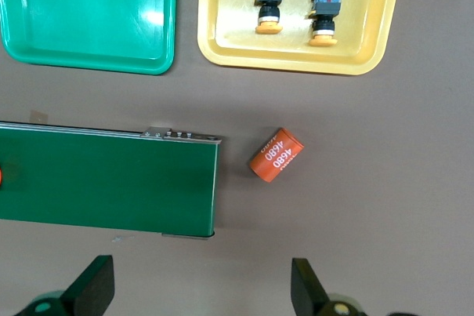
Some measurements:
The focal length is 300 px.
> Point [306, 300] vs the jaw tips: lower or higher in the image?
lower
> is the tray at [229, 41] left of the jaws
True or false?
false
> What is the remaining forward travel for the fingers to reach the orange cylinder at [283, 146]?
30 centimeters
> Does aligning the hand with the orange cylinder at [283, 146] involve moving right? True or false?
true
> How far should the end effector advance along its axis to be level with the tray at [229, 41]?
31 centimeters
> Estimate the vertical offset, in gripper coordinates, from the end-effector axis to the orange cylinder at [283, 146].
4 centimeters up
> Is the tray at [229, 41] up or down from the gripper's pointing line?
up
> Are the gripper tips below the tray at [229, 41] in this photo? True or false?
true
